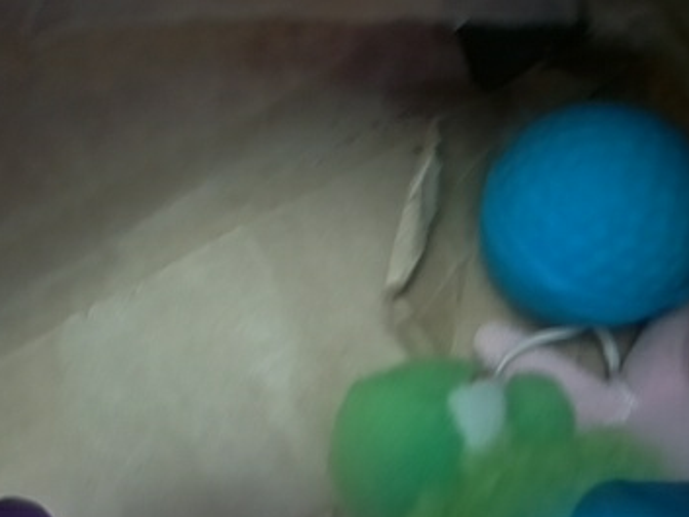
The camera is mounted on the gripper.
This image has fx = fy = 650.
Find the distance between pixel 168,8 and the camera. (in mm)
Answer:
97 mm
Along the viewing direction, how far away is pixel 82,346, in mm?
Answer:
132 mm
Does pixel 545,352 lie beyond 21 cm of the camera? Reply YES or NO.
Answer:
NO
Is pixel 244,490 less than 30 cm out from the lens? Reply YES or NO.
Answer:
YES
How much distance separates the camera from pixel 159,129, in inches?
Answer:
5.3 in
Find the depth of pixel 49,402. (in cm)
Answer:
12.8 cm
